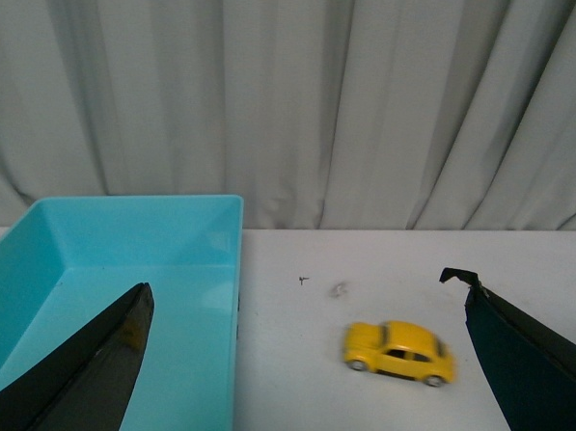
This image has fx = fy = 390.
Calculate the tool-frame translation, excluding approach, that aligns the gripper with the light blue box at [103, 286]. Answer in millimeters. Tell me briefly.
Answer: Go 207 mm left and 250 mm down.
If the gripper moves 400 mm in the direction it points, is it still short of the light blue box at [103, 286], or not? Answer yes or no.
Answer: No
